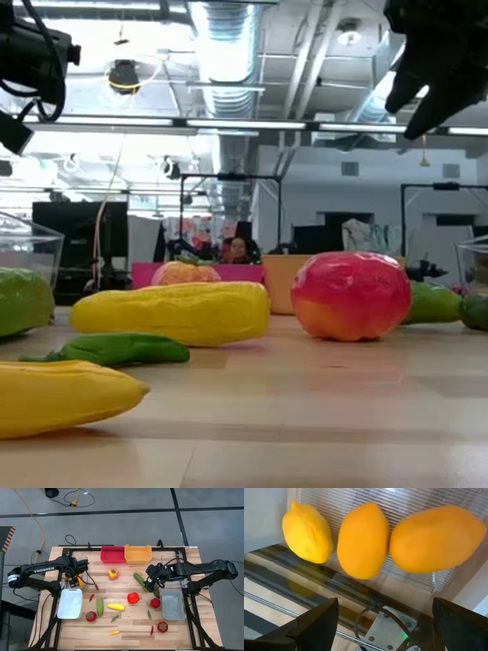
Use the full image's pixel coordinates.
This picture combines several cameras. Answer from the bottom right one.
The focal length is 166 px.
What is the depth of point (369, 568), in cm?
16.5
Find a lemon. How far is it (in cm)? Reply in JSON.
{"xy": [307, 532], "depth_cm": 16.9}
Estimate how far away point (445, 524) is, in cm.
12.8
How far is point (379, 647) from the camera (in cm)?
25.1
